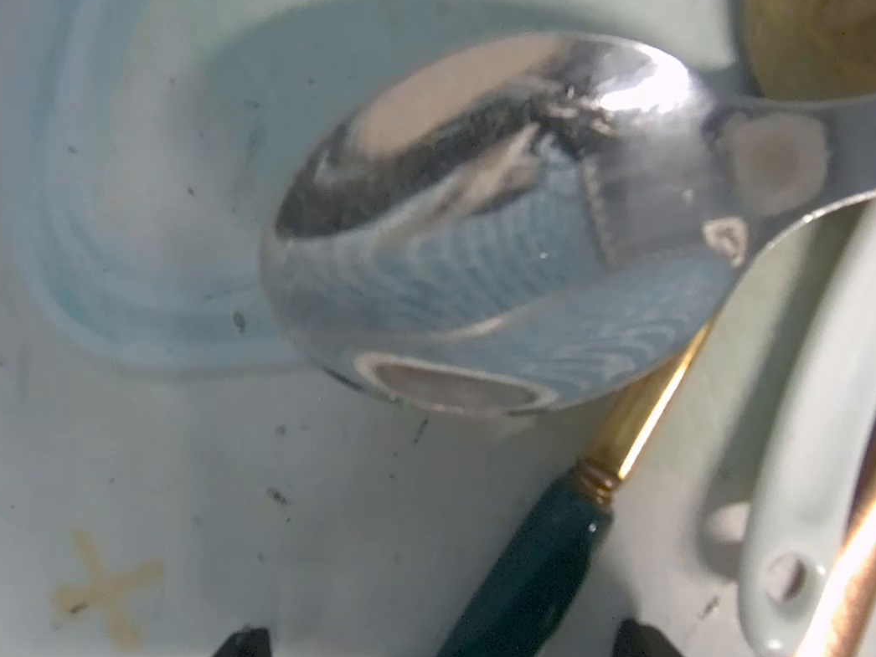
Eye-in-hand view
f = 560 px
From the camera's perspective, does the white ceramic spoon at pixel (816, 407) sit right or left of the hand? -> Right
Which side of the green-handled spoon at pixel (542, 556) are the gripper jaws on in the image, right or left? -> Left
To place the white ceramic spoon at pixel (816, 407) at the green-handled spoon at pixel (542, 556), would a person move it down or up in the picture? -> Down
